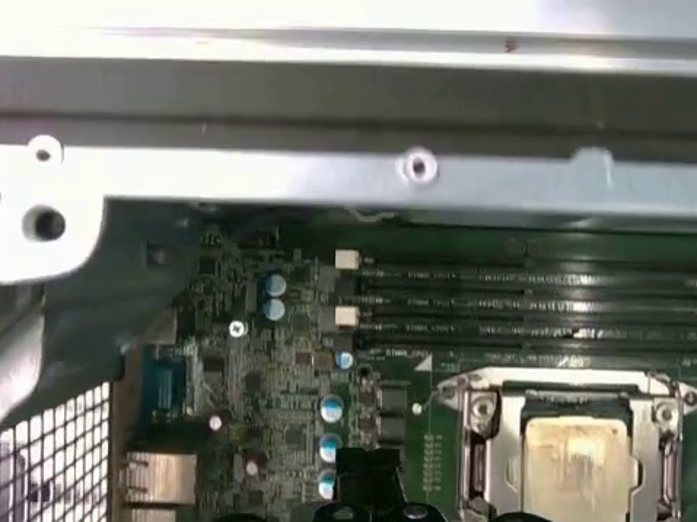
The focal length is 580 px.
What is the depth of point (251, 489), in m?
0.222
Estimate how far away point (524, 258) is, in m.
0.223
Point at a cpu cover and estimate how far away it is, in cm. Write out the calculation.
Position in the image: (495, 455)
Edge pixels: (459, 458), (678, 465)
Apparent size = √((678 - 459)² + (465 - 458)²) = 219 px
Real size ≈ 8.2 cm
Distance = focal length · real size / apparent size = 580 · 8.2 / 219 = 21.7 cm
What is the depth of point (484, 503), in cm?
21.9
